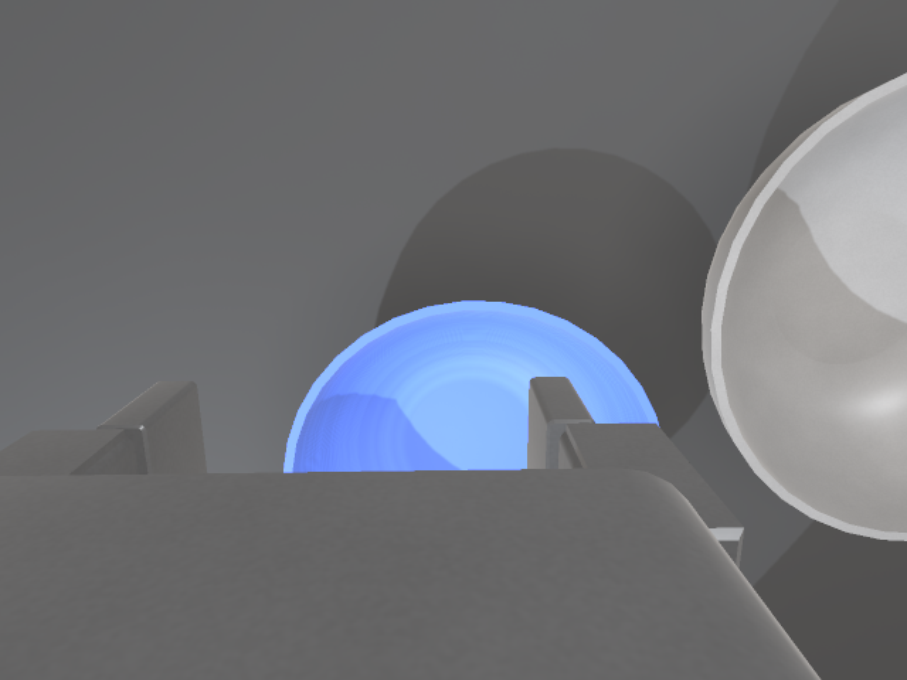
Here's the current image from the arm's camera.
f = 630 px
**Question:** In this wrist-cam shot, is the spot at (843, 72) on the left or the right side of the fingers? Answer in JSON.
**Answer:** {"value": "right"}

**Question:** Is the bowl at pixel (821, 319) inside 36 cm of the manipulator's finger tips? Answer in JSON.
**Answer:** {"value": true}

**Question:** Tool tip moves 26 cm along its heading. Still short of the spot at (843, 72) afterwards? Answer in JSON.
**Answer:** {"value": false}

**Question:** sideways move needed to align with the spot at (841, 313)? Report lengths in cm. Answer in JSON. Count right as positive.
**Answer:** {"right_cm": 16.7}

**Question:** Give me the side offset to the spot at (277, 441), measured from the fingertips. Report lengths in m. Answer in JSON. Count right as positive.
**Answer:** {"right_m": -0.052}

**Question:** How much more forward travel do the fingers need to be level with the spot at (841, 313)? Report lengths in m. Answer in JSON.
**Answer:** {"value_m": 0.116}

